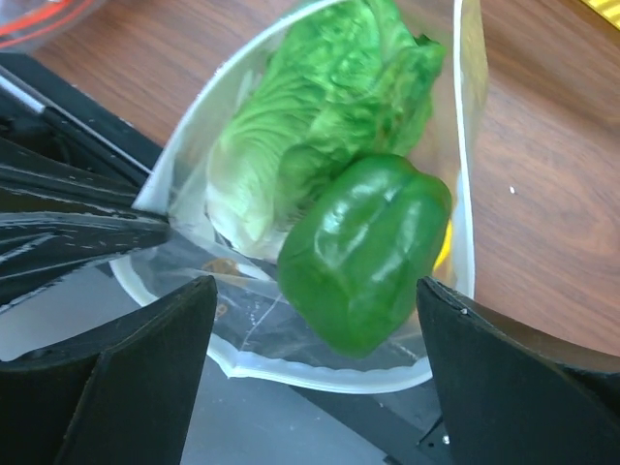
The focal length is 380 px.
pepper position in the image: (363, 252)
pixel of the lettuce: (320, 116)
